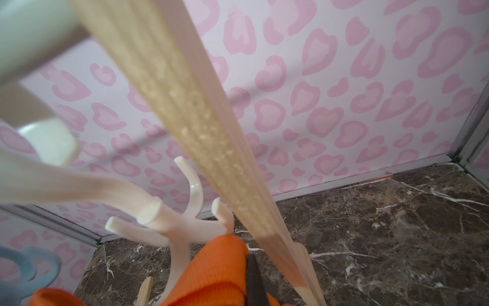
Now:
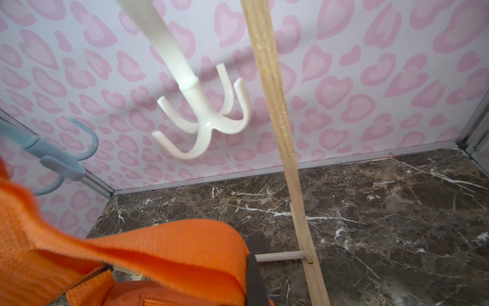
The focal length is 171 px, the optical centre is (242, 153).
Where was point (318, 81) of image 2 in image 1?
[308, 113]
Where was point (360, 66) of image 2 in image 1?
[348, 96]
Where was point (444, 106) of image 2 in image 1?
[433, 124]
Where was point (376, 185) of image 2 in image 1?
[379, 210]
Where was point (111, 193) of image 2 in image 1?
[98, 240]
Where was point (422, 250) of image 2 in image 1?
[440, 285]
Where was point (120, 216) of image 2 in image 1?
[109, 269]
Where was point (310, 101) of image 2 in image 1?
[302, 132]
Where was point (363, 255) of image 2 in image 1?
[379, 296]
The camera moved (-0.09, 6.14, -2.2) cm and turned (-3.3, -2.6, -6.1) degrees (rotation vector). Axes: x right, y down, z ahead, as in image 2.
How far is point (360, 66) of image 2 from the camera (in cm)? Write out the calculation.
Match in image 1: (348, 96)
Lens distortion: small, but non-square pixels can throw off triangulation
Estimated depth ≈ 33.9 cm
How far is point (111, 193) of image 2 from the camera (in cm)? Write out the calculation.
Match in image 1: (98, 240)
Lens distortion: small, but non-square pixels can throw off triangulation
Estimated depth ≈ 75.6 cm
